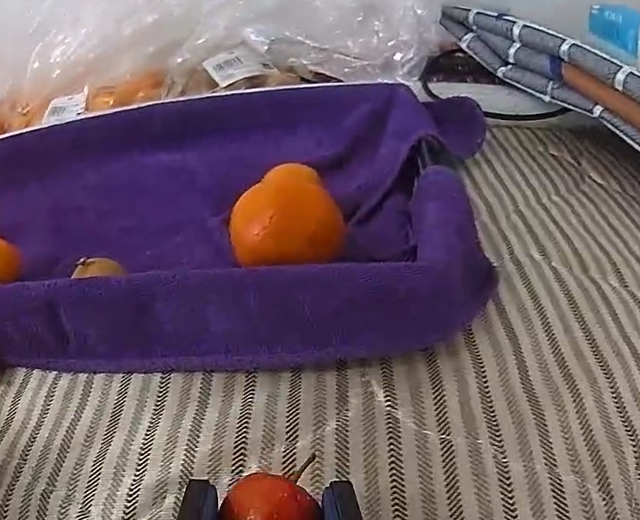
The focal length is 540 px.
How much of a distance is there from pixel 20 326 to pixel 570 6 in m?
0.541

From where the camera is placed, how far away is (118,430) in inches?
6.59

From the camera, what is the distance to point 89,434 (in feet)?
0.546

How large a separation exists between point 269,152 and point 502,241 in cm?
14.7

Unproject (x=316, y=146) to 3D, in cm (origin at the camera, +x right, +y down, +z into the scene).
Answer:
(-0.2, -6.7, 31.4)

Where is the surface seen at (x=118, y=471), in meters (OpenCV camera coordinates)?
(-0.063, 0.065, 0.152)

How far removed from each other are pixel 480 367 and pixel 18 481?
163mm

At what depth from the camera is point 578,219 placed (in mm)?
256

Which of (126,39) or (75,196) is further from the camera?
(126,39)

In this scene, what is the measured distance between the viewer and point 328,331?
0.563 feet

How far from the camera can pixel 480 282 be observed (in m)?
0.198

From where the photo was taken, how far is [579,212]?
0.262 m

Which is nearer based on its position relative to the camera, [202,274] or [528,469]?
[528,469]

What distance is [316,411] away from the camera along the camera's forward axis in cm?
16.7

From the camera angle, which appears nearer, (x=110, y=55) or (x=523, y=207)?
(x=523, y=207)

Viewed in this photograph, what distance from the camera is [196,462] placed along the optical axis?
0.501 ft

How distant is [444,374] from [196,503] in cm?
10.4

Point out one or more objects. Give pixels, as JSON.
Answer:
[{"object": "stem", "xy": [304, 467]}]
